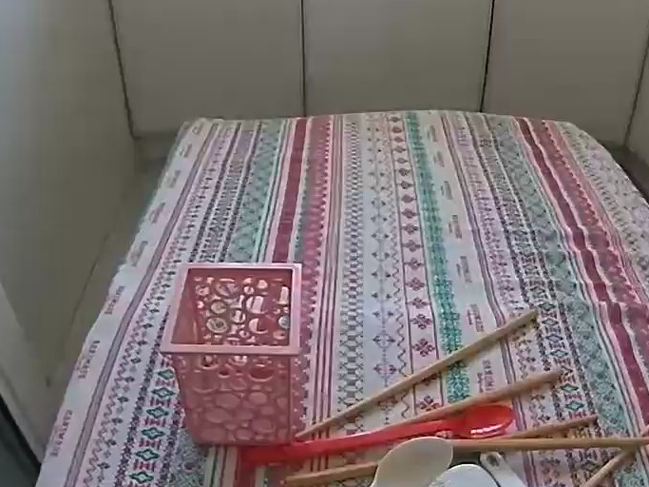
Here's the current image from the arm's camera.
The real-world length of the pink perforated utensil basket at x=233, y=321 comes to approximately 12 centimetres.
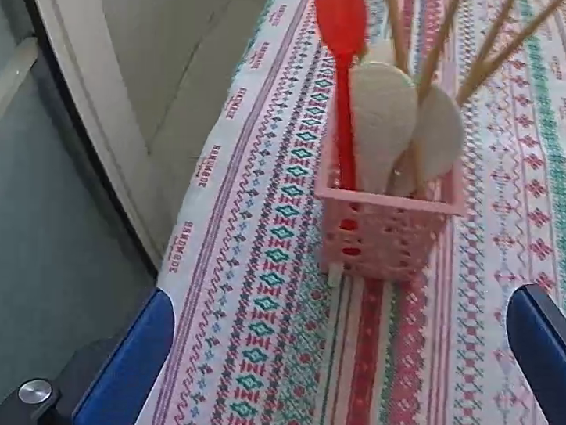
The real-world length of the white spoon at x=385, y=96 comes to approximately 6 centimetres.
